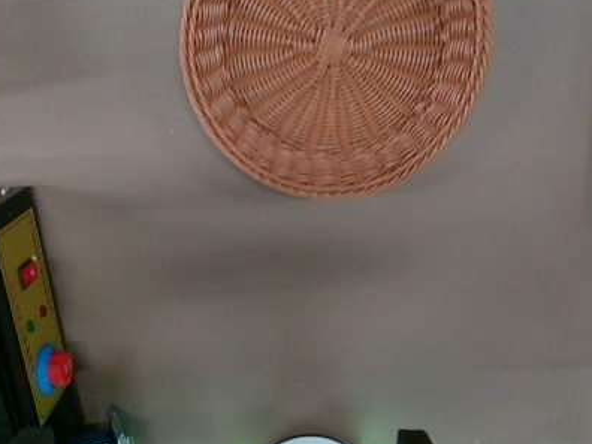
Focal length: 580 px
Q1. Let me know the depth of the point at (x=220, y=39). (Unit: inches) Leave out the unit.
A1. 23.1

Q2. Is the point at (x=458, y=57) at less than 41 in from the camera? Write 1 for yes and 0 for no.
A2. 1

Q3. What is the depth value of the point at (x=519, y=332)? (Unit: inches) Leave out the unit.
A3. 28.3

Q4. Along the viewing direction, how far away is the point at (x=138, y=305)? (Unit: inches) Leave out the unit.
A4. 27.7

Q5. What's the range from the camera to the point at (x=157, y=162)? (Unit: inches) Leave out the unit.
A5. 25.6

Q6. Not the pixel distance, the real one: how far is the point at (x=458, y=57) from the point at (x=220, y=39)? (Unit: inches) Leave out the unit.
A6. 9.3

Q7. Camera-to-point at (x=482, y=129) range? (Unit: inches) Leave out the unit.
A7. 25.2

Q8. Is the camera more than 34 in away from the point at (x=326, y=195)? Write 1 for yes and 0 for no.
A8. 0

